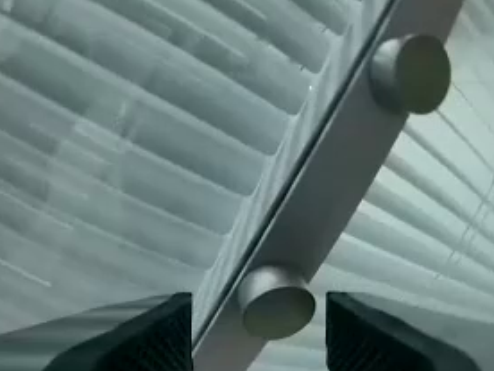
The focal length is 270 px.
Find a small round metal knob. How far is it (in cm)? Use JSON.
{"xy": [274, 303], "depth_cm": 9.4}
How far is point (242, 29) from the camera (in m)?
0.11
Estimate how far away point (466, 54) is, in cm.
15.6
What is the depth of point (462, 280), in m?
0.22
